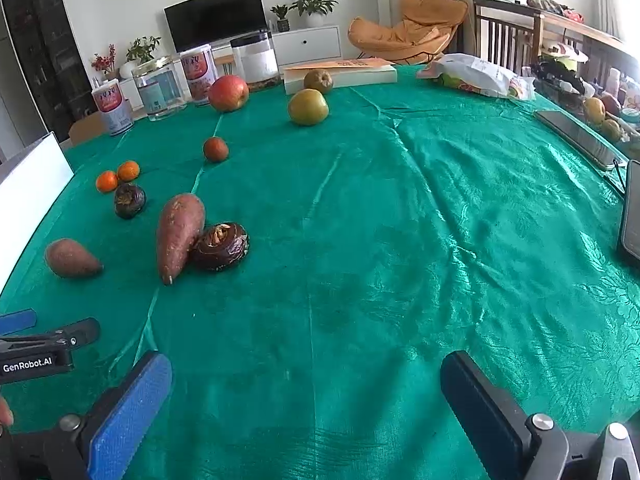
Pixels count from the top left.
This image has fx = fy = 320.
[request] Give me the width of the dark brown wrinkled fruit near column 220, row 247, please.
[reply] Somewhere near 4.8 centimeters.
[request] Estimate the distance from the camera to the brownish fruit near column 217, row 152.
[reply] The depth is 35.5 centimeters.
